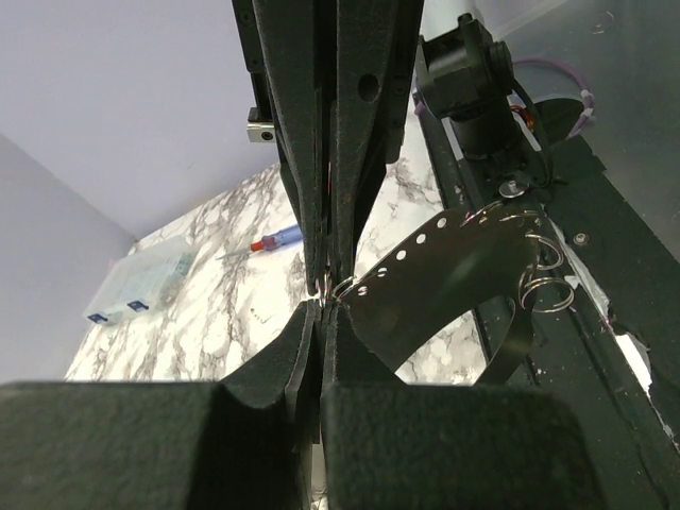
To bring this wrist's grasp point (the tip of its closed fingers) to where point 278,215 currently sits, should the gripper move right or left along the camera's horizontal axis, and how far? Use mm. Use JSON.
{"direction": "left", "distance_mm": 99}

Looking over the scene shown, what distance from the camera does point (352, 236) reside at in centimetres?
16.5

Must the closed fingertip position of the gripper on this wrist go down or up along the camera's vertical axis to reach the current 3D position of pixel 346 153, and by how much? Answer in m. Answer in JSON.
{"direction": "up", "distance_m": 0.059}

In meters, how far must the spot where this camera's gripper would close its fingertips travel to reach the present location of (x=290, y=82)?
0.084

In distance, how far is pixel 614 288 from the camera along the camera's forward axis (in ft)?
1.042

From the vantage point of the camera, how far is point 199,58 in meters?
0.711

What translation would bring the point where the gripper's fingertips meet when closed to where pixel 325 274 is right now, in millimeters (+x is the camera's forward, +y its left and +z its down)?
(17, 0, -13)

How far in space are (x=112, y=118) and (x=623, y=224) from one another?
0.839m

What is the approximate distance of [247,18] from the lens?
0.505 feet

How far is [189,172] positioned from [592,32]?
2.413 feet

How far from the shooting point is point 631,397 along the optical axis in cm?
26.9

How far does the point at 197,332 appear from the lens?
1.931 feet

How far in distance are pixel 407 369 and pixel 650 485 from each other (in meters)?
0.184

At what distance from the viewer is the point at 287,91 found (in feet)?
0.494

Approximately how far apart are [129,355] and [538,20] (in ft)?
2.678

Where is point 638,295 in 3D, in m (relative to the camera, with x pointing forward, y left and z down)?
(0.304, -0.218, 0.026)

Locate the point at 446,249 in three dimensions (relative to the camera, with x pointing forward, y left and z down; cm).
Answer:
(16.6, -4.1, -0.4)

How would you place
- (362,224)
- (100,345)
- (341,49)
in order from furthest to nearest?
(100,345), (362,224), (341,49)

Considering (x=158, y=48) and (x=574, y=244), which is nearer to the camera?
(x=574, y=244)

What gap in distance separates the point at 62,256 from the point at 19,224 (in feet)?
0.294

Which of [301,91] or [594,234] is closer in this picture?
[301,91]

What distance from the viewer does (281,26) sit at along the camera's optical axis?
0.141 metres

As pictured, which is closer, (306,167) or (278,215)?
(306,167)

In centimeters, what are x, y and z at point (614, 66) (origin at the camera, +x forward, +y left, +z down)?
(47.3, -31.1, -22.3)

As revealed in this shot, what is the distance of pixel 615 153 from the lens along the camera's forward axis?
1.301 feet

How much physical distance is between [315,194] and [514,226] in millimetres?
83

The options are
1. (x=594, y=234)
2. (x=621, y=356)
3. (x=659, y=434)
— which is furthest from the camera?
(x=594, y=234)
